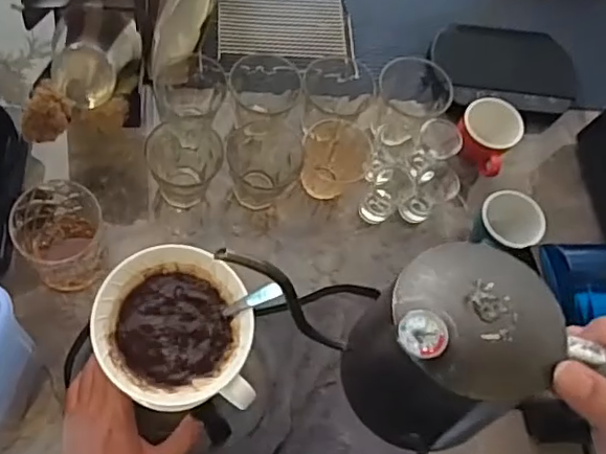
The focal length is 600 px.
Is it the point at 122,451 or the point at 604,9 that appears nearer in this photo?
the point at 122,451

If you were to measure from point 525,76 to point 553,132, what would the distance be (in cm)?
7.6

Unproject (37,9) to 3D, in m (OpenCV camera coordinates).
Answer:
(-0.237, -0.194, 0.499)

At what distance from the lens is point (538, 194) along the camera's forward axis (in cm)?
76.3

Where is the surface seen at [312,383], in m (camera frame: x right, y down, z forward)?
(0.005, 0.150, 0.594)

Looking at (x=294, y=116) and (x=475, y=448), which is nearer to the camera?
(x=475, y=448)

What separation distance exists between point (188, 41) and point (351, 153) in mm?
231

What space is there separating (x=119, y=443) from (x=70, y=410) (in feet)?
0.210

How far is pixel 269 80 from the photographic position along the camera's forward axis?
682mm

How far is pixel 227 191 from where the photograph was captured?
692 mm

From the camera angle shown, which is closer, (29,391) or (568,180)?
(29,391)

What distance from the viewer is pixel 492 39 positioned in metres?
0.766

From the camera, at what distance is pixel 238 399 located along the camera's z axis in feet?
1.389

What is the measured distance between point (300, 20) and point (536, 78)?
28.8 centimetres

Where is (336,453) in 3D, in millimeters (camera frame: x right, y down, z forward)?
(27, 211, 583)

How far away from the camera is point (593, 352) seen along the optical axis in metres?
0.349

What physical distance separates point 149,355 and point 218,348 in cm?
5.1

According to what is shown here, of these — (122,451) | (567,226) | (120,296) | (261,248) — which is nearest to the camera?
(120,296)

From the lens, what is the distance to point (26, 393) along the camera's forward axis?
0.541 m

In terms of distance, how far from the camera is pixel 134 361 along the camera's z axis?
42.1 centimetres

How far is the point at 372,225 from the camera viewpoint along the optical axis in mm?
697

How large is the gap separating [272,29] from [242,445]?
1.532ft

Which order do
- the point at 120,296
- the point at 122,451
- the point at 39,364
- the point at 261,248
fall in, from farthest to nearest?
the point at 261,248 > the point at 39,364 > the point at 122,451 > the point at 120,296
